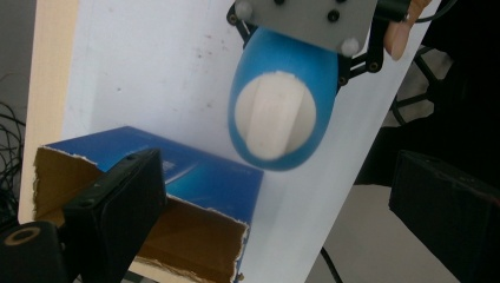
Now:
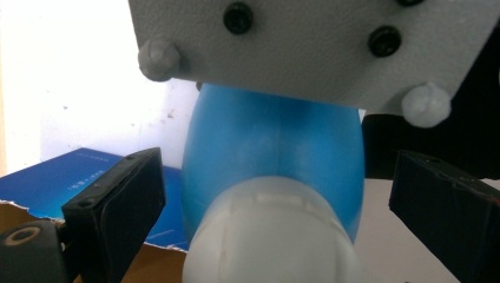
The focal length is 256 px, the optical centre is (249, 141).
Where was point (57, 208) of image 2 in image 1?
hidden
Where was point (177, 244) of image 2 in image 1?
[216, 208]
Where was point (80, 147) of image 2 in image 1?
[126, 125]
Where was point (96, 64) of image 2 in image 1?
[151, 54]
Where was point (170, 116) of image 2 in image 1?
[209, 106]
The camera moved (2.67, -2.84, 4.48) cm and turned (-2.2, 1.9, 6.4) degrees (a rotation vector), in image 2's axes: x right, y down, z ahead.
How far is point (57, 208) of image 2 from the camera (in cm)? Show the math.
Same point in image 1: hidden, so can't triangulate
Depth by eye ~ 24.3 cm
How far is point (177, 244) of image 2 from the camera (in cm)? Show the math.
Same point in image 1: (216, 208)
Lens distortion: small
With the camera's turn undone = (216, 208) rotated by (2.2, -1.9, -6.4) degrees = (215, 202)
Shift in y = 202 - 244 = -42 px
Pixels from centre = 202 - 141 = 61 px
Depth = (focal length * move down - pixels from centre * move ahead) / shift = (256 * (-2.84) - 61 * 4.48) / (-42) = (-727.04 - 273.28) / (-42) = -1000.32 / (-42) = 23.8 cm
